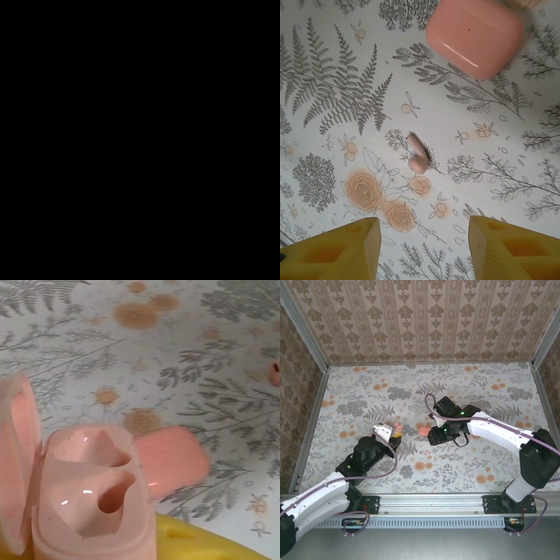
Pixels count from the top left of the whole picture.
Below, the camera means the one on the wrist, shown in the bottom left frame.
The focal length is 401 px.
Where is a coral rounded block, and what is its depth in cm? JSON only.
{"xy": [173, 457], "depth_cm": 25.8}
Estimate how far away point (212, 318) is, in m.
0.410
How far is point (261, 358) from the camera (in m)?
0.368
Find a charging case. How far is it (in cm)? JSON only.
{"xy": [84, 516], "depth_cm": 7.1}
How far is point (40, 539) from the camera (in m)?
0.061
